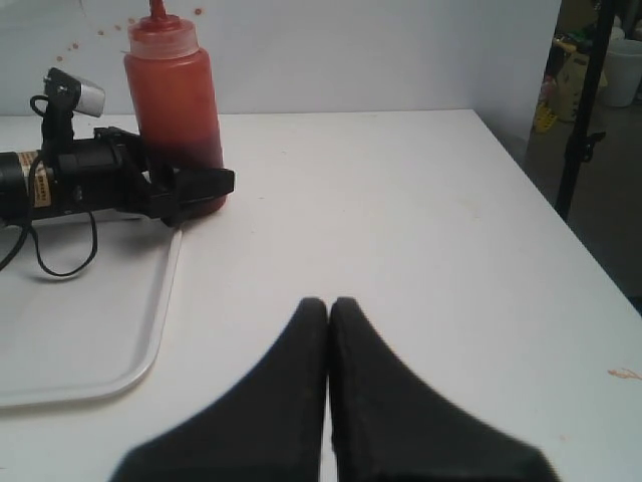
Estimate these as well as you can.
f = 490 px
Operator: how to center the jaws on the bottle? left or right, up or down, how much
Robot: Jog 12.1 cm left and 3.0 cm up.
Operator: Where does the tray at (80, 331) sit laterally compared with the fingertips?
Robot: Maybe 16.9 cm left.
Operator: How far must the jaws travel forward to reach the level of the tray?
Robot: About 20.4 cm.
Operator: How much approach distance remains between the fingertips and the bottle?
Robot: About 33.9 cm along the axis.
